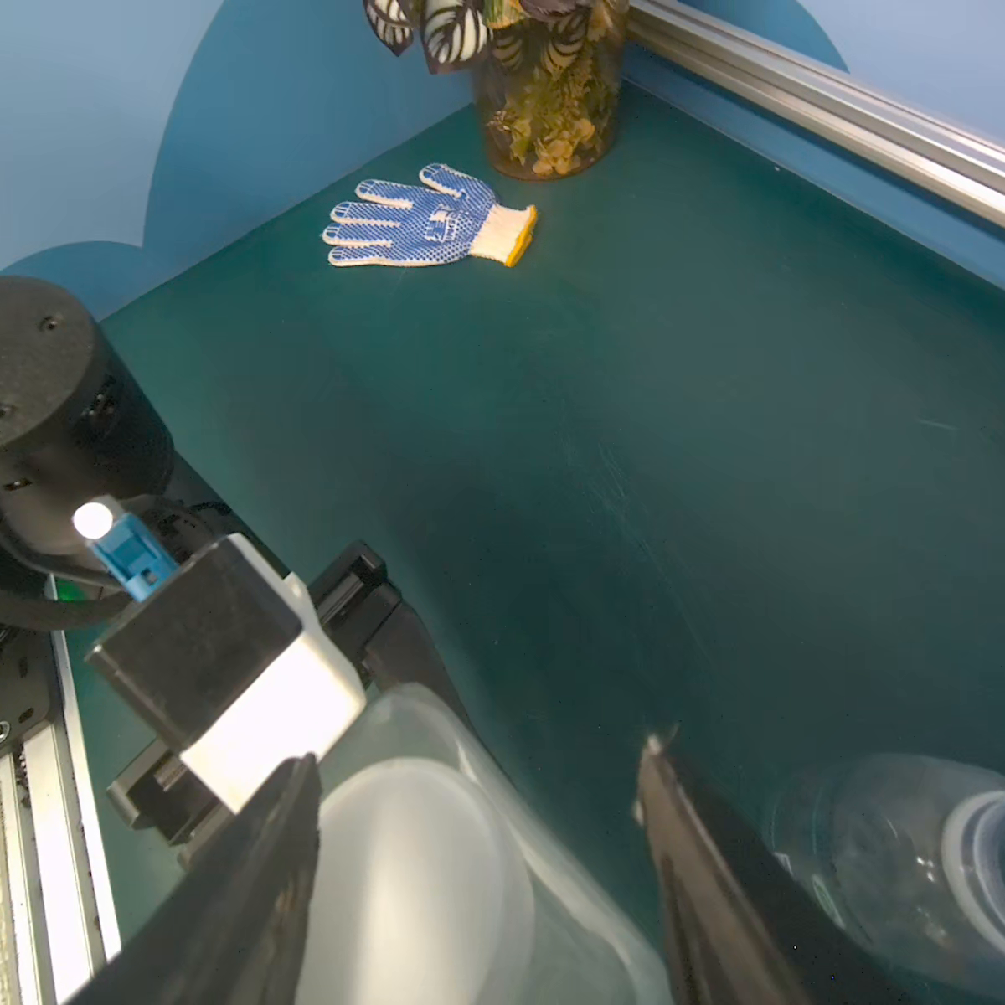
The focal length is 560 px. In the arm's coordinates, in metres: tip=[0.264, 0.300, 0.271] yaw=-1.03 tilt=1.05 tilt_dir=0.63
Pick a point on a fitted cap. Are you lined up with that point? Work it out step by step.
Fitted cap: at (412, 863)
Spot straight below the gripper: (542, 844)
Gap right in the picture ~ -0.009 m
Gap up in the picture ~ -0.010 m
Picture right, in the arm's axes = (cos(yaw), sin(yaw)) = (cos(-1.03), sin(-1.03)) = (0.515, -0.857)
Picture up, in the arm's axes = (-sin(yaw), cos(yaw)) = (0.857, 0.515)
Move = gap right * picture right + gap up * picture up = -0.009 * (0.515, -0.857) + (-0.010) * (0.857, 0.515) = (-0.013, 0.003) m
Goal = tip + move = (0.264, 0.300) + (-0.013, 0.003) = (0.251, 0.303) m
Length of the move = sqrt((-0.013)**2 + 0.003**2) = 0.013 m
Lined up (within 0.02 m)? 0.013 < 0.02, so yes
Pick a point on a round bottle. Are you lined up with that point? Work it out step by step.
Round bottle: at (970, 869)
Spot straight below the gripper: (542, 844)
Gap right in the picture ~ 0.128 m
Gap up in the picture ~ -0.009 m
Picture right, in the arm's axes = (cos(yaw), sin(yaw)) = (cos(-1.03), sin(-1.03)) = (0.515, -0.857)
Picture up, in the arm's axes = (-sin(yaw), cos(yaw)) = (0.857, 0.515)
Move = gap right * picture right + gap up * picture up = 0.128 * (0.515, -0.857) + (-0.009) * (0.857, 0.515) = (0.058, -0.114) m
Goal = tip + move = (0.264, 0.300) + (0.058, -0.114) = (0.322, 0.186) m
Length of the move = sqrt(0.058**2 + (-0.114)**2) = 0.128 m
Lined up (within 0.02 m)? 0.128 >= 0.02, so no
